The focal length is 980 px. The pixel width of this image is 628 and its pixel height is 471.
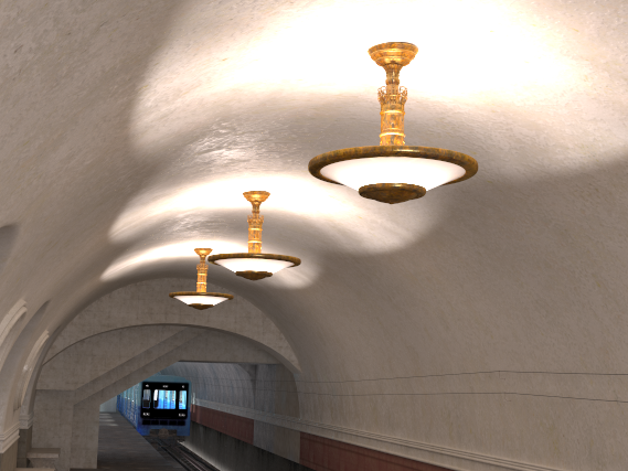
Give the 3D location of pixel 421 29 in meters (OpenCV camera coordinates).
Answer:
(0.61, -1.19, 5.65)

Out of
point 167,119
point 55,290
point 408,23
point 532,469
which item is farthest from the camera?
point 55,290

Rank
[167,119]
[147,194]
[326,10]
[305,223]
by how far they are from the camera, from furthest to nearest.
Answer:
[305,223], [147,194], [167,119], [326,10]

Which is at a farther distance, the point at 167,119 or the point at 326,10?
the point at 167,119

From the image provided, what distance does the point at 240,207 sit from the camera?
1158cm

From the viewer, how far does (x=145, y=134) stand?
6366 millimetres

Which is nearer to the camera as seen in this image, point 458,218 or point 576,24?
point 576,24

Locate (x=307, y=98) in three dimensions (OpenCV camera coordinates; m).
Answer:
(-0.05, -0.98, 6.99)

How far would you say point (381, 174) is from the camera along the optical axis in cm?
562

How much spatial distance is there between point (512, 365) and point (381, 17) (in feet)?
19.2

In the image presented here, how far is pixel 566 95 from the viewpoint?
20.3ft

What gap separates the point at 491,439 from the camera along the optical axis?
36.9ft

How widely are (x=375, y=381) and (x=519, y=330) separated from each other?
5649 mm

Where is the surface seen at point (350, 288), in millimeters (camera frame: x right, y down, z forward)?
(510, 747, 13916)

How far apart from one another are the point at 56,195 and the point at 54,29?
9.51 ft

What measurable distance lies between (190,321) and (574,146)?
45.6 feet

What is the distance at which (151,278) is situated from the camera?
19478 millimetres

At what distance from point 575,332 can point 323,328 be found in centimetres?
831

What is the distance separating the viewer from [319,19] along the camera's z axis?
5.29 meters

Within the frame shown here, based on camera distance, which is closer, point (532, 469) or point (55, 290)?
point (532, 469)

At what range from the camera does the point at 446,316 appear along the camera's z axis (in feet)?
37.7

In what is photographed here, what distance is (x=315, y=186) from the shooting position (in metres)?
10.1

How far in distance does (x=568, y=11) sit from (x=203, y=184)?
520cm
